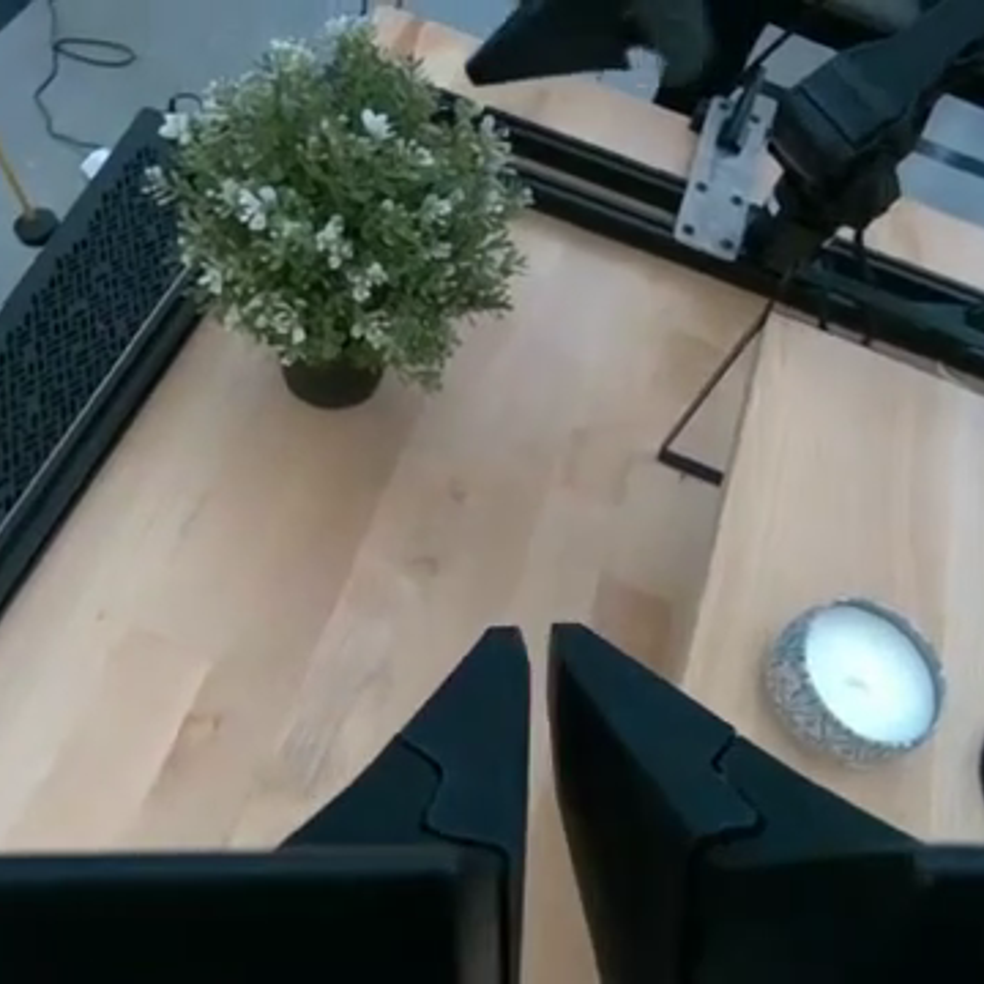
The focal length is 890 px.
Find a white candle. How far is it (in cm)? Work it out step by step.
Pixel: (867, 671)
Endpoints: (811, 617), (925, 731)
Size in pixels = sqrt((925 - 811)**2 + (731 - 617)**2) = 161 px
True size ~ 5.7 cm
Depth = focal length * true size / size in pixels = 890 * 5.7 / 161 = 31.5 cm
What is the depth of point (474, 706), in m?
0.08
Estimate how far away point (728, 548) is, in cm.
38.3
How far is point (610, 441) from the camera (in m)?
0.59
